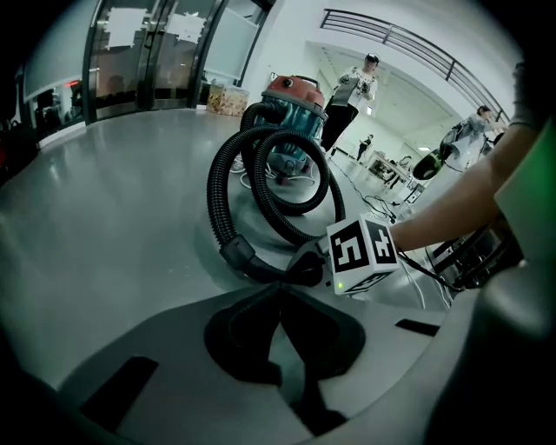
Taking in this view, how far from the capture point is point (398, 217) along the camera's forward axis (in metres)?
0.989

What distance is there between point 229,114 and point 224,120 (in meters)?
0.809

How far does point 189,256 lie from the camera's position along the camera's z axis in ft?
0.754

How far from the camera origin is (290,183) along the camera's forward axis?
60.2 centimetres

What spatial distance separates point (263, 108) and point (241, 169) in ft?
0.833

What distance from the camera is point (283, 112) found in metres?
0.416

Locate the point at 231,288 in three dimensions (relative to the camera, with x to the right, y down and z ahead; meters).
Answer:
(-0.087, 0.127, 0.219)

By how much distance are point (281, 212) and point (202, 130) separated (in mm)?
1016

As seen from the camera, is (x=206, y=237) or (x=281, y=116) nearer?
(x=206, y=237)

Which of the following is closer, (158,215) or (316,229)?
(158,215)

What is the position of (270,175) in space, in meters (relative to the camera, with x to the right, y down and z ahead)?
(-0.034, -0.198, 0.557)

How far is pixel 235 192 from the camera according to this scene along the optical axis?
1.380ft

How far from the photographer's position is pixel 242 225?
0.335m

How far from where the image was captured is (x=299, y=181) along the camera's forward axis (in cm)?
66.3

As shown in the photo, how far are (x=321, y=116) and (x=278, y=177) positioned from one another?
322mm

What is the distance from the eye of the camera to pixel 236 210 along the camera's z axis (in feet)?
1.197

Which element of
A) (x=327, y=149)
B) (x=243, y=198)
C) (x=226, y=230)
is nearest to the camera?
(x=226, y=230)

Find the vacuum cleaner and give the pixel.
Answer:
[294, 90]
